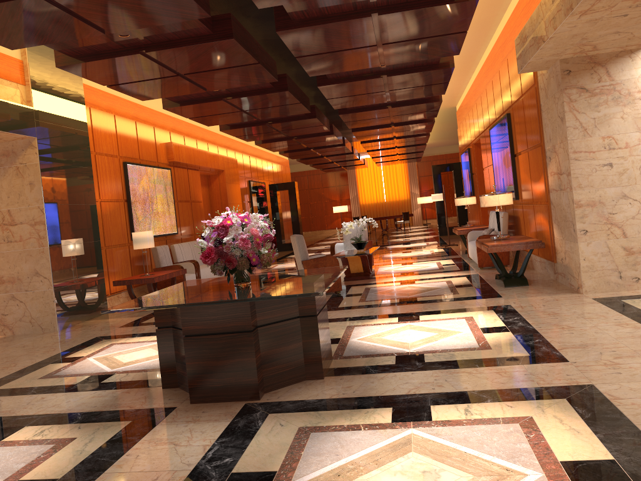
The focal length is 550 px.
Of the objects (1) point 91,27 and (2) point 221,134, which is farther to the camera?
(2) point 221,134

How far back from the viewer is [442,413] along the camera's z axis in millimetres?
3306

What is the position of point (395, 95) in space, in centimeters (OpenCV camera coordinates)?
(139, -228, 1029)

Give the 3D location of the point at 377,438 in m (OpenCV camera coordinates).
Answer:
(0.32, 1.21, 3.06)

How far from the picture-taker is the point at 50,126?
8.10m

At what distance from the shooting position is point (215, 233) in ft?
14.2

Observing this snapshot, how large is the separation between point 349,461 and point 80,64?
5589 millimetres

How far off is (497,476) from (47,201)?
285 inches

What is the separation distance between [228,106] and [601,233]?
20.5 feet

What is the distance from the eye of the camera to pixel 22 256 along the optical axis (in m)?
7.85

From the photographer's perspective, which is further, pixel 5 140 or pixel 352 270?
pixel 352 270

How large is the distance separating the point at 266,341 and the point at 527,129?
5762mm

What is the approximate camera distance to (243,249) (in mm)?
4326

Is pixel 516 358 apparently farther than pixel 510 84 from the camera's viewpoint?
No

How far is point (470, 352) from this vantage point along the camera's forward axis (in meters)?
4.53

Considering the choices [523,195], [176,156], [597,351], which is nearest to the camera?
[597,351]

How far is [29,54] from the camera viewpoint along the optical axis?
25.6 feet

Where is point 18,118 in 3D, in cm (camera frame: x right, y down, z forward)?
(-405, -133, 743)

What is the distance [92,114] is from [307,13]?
5.12 m

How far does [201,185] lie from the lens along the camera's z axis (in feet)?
49.6

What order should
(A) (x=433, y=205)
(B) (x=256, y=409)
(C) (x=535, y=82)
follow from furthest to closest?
(A) (x=433, y=205), (C) (x=535, y=82), (B) (x=256, y=409)

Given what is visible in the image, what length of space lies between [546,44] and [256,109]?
18.9 ft

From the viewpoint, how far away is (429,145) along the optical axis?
2934 cm
